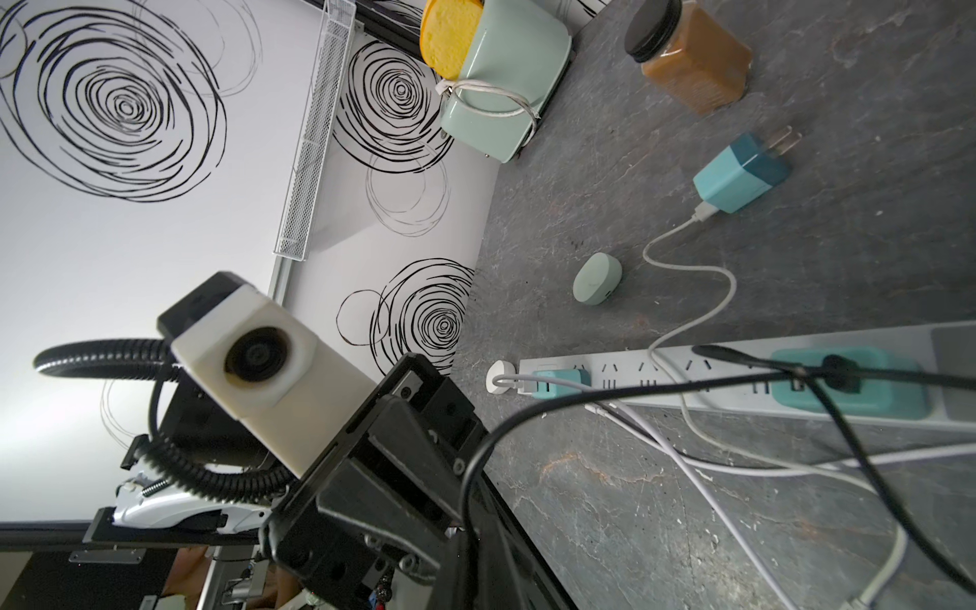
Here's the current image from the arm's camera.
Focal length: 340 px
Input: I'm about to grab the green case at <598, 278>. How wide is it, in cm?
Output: About 5.1 centimetres
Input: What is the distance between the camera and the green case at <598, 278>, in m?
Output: About 0.397 metres
